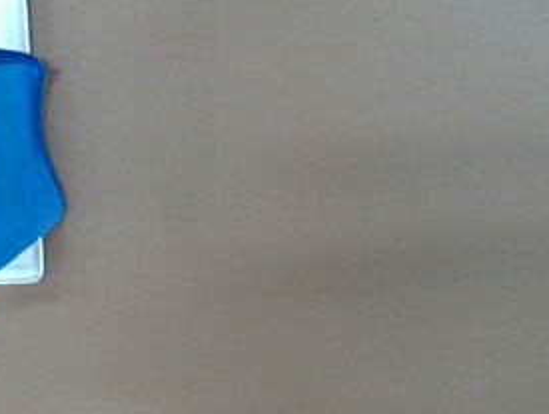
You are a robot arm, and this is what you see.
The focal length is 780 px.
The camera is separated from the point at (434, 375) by 0.69 metres.
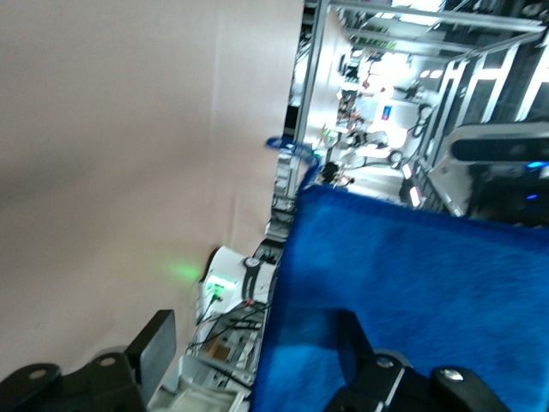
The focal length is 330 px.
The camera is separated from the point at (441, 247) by 0.15 metres.
